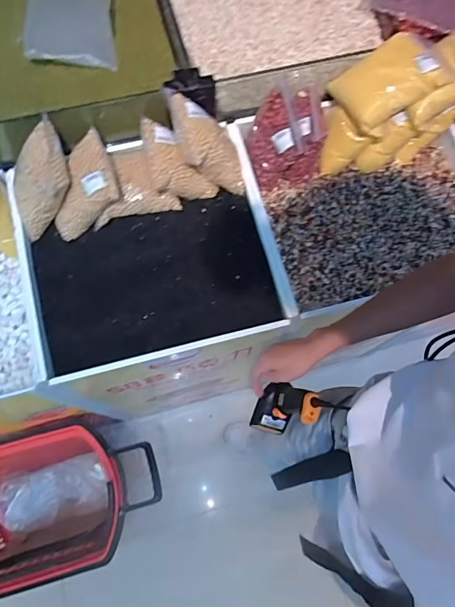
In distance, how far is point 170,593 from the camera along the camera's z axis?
4.508 feet

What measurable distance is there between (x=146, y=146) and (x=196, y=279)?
240 millimetres

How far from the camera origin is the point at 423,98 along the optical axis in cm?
75.2

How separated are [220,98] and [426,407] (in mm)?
637

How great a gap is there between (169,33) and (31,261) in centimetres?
46.4

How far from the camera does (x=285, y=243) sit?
32.00 inches

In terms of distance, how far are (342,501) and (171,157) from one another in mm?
582

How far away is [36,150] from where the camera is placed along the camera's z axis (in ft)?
2.282

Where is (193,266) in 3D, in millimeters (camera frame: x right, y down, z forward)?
(-60, -65, 784)

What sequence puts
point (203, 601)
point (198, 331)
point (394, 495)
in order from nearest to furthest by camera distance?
point (394, 495) < point (198, 331) < point (203, 601)

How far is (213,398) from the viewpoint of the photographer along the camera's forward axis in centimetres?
140.5

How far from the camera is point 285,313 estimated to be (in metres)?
0.725

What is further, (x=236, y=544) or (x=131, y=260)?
(x=236, y=544)

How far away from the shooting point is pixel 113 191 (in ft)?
2.354

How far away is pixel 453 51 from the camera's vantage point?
2.419 feet

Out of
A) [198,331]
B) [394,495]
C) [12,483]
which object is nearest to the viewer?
[394,495]

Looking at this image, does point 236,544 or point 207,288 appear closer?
point 207,288

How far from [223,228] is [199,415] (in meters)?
0.797

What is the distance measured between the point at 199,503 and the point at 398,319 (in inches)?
43.47

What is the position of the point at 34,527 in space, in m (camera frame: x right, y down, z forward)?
(-0.582, 0.675, 1.292)

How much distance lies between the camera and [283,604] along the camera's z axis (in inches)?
56.63

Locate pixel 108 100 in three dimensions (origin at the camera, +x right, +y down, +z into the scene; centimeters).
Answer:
(-19.5, -33.2, 72.9)

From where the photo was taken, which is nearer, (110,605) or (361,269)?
(361,269)
